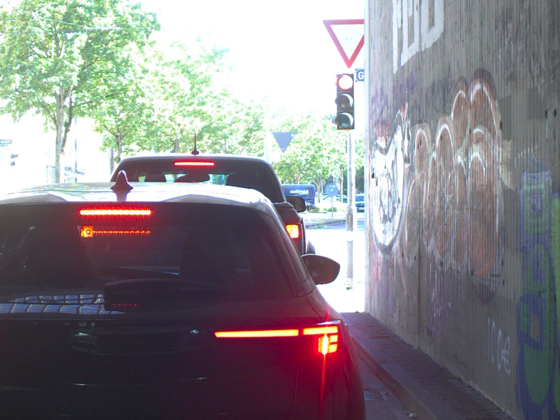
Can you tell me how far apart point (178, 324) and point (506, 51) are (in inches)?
199

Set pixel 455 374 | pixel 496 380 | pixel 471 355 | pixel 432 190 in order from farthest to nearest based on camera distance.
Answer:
pixel 432 190, pixel 455 374, pixel 471 355, pixel 496 380

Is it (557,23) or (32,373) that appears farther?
(557,23)

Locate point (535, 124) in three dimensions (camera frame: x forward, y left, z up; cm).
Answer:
(801, -150, 50)

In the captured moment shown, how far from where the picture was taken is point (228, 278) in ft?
14.9

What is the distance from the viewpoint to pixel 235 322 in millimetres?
4432

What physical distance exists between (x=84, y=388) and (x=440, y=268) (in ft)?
24.2

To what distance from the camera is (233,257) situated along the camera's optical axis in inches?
187

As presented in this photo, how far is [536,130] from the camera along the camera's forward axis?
8027mm

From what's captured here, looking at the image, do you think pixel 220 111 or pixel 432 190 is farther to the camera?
pixel 220 111

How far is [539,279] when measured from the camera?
8010 millimetres

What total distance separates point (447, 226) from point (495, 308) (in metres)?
1.98

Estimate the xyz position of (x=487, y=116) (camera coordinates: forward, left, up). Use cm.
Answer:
(948, -144, 65)

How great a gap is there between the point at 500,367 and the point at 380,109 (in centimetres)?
695

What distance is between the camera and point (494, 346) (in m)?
9.20

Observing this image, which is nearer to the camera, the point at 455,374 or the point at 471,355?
the point at 471,355

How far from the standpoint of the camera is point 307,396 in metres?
4.46

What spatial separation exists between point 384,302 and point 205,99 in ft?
205

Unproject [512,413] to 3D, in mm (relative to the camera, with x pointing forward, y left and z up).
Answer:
(8619, -1469, -1282)

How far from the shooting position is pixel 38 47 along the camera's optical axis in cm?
5377

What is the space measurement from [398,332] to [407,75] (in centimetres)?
257

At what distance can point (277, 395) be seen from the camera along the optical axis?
4.52 metres

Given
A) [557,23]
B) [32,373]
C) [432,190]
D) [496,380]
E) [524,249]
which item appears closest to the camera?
[32,373]
